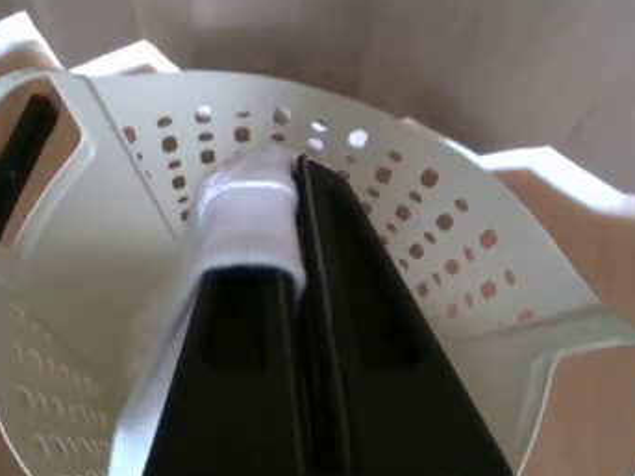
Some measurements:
(1) What's the depth to pixel (243, 4) in cm?
Solution: 67.4 cm.
(2) Can you tell me whether pixel (493, 30) or pixel (62, 289) is closer to the camera?
Solution: Pixel (62, 289).
(3) Depth reading at pixel (552, 167) in cm?
Solution: 84.1 cm.
(4) Which one is farther, camera-wise: pixel (58, 234) or pixel (411, 236)?
Solution: Pixel (411, 236).
(5) Looking at this photo, what's the depth of pixel (382, 160) in cm?
Solution: 54.7 cm.
